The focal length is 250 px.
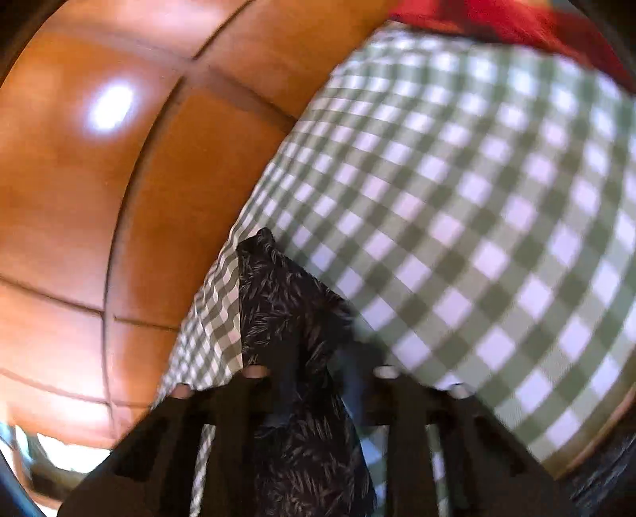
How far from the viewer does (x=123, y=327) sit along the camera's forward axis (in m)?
0.398

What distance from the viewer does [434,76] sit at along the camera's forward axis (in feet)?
0.393

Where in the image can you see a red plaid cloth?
(516,20)

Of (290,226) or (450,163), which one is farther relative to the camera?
(290,226)

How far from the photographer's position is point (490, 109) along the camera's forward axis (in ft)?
0.307

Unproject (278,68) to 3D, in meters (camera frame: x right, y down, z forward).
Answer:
(-0.056, -0.288, 0.265)

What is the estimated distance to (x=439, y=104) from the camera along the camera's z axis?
0.121 meters

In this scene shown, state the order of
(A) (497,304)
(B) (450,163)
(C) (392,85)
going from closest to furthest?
(A) (497,304)
(B) (450,163)
(C) (392,85)

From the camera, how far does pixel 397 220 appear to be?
0.440 ft

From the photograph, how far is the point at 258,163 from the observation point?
35.4 cm

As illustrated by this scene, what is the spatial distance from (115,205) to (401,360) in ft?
1.342

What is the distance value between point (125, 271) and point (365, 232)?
16.47 inches

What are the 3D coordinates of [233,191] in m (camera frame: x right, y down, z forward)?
(-0.134, -0.122, 0.362)

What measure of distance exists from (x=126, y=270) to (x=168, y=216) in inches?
5.30

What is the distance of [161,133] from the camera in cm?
25.0

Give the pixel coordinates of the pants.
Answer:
(286, 302)

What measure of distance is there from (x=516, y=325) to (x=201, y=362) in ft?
1.037

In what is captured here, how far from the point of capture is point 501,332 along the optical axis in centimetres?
8.2

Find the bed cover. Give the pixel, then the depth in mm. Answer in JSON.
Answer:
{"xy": [477, 222], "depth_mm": 100}

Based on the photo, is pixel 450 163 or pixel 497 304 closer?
pixel 497 304
